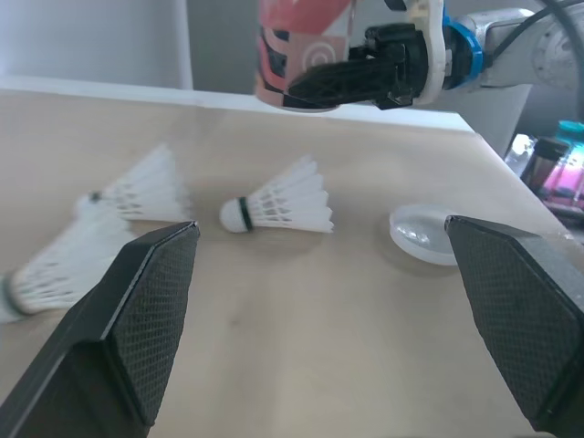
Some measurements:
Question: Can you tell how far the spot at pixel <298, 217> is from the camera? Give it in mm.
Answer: 250 mm

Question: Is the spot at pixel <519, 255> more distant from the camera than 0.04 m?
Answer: yes

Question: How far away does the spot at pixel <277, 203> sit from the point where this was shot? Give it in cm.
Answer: 25.2 cm

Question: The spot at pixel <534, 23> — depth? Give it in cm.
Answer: 26.1 cm

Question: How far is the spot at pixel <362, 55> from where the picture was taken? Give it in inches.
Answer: 10.7 in

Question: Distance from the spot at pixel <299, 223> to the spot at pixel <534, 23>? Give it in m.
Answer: 0.228 m

